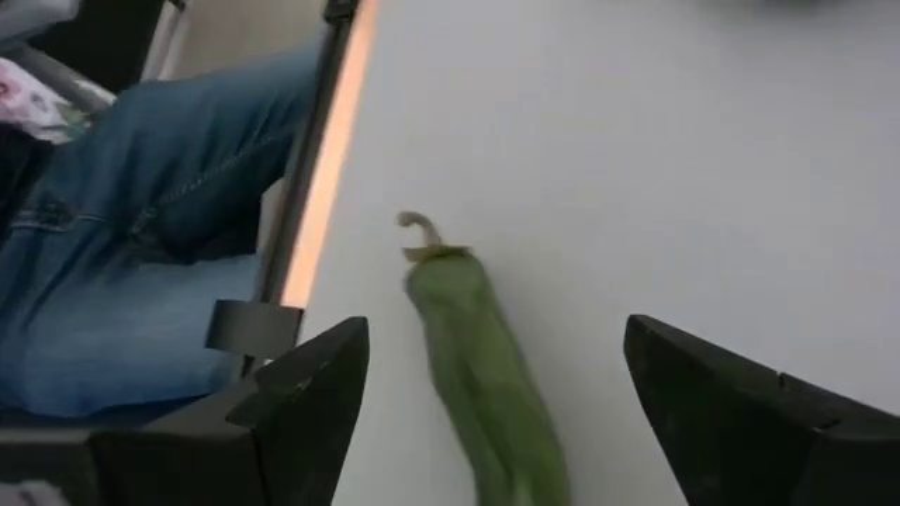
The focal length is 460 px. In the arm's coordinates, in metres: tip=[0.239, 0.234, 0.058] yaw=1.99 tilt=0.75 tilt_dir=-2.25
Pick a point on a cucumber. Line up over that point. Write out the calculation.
Cucumber: at (478, 367)
Where the gripper would land: (552, 353)
Error right in the picture ≈ -0.020 m
Error up in the picture ≈ -0.005 m
Picture right, in the arm's axes = (cos(yaw), sin(yaw)) = (cos(1.99), sin(1.99)) = (-0.407, 0.913)
Picture up, in the arm's axes = (-sin(yaw), cos(yaw)) = (-0.913, -0.407)
Move = error right · picture right + error up · picture up = -0.020 · (-0.407, 0.913) + (-0.005) · (-0.913, -0.407) = (0.013, -0.016) m
Target = tip + move = (0.239, 0.234) + (0.013, -0.016) = (0.252, 0.218) m
Distance to move = √(0.013² + (-0.016)²) = 0.021 m
Lined up to begin with (within 0.02 m)? 0.021 ≥ 0.02, so no
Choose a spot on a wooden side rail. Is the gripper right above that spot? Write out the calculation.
Wooden side rail: at (331, 155)
Where the gripper would land: (552, 353)
Error right in the picture ≈ -0.107 m
Error up in the picture ≈ 0.104 m
Picture right, in the arm's axes = (cos(yaw), sin(yaw)) = (cos(1.99), sin(1.99)) = (-0.407, 0.913)
Picture up, in the arm's axes = (-sin(yaw), cos(yaw)) = (-0.913, -0.407)
Move = error right · picture right + error up · picture up = -0.107 · (-0.407, 0.913) + 0.104 · (-0.913, -0.407) = (-0.051, -0.140) m
Target = tip + move = (0.239, 0.234) + (-0.051, -0.140) = (0.188, 0.094) m
Distance to move = √((-0.051)² + (-0.140)²) = 0.149 m
Lined up (within 0.02 m)? 0.149 ≥ 0.02, so no
